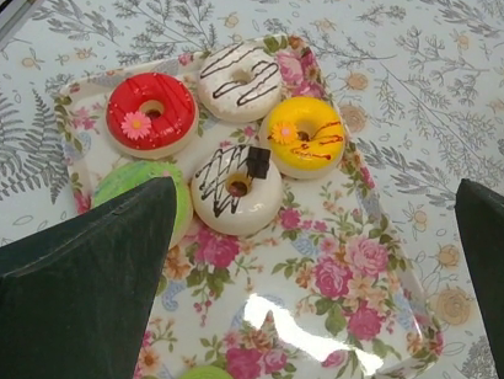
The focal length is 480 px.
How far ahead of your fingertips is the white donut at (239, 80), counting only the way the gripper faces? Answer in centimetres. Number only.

19.8

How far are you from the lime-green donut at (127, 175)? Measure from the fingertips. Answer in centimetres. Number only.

22.6

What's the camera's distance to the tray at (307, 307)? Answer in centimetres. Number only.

35.1

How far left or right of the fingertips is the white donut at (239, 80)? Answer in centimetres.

left 6.6

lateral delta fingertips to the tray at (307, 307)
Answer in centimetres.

left 0.9

